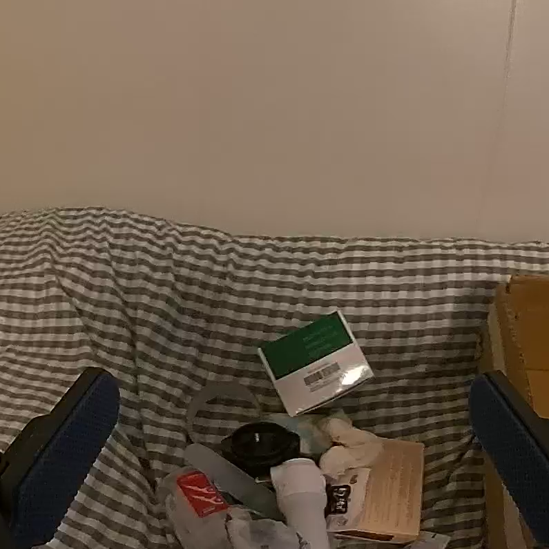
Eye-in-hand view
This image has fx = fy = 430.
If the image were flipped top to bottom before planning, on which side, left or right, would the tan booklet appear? Right
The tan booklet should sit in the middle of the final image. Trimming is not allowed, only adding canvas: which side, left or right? Right
